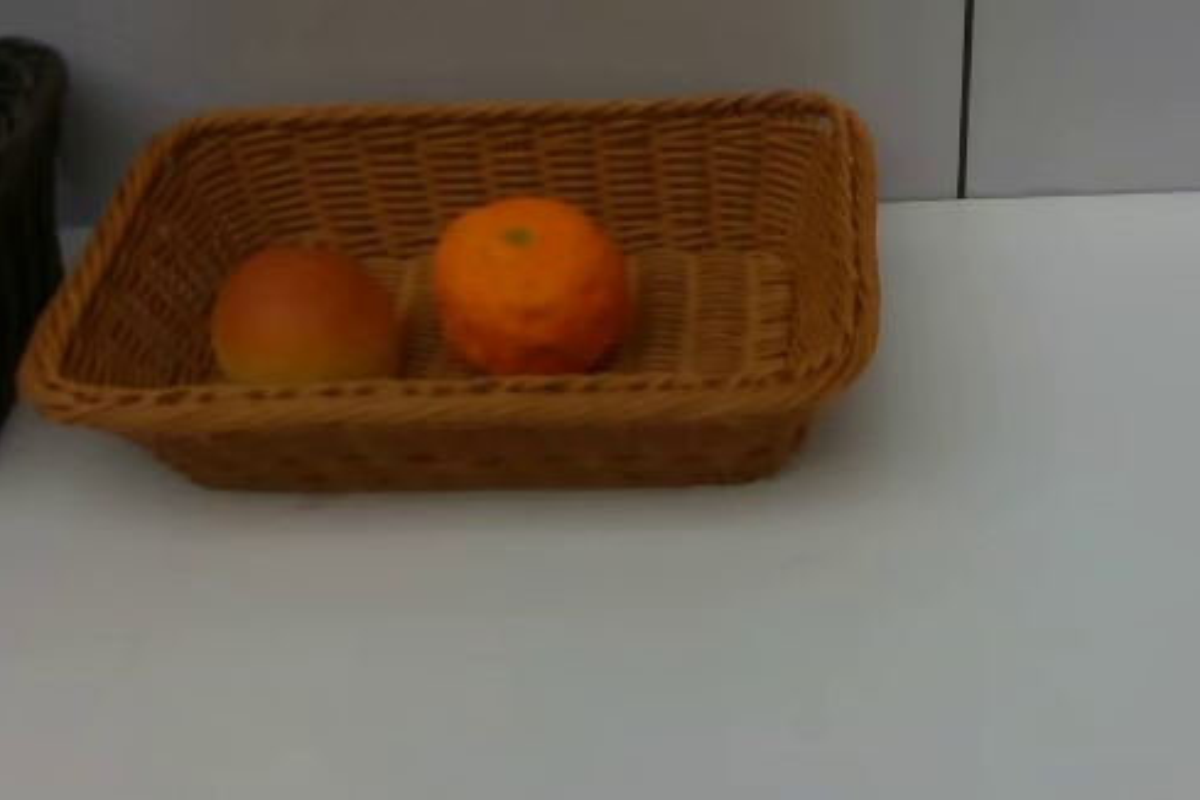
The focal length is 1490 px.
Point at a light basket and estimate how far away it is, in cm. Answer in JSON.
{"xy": [487, 447], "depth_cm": 53.4}
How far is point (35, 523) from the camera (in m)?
0.561
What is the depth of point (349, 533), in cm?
55.1
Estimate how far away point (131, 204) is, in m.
0.603
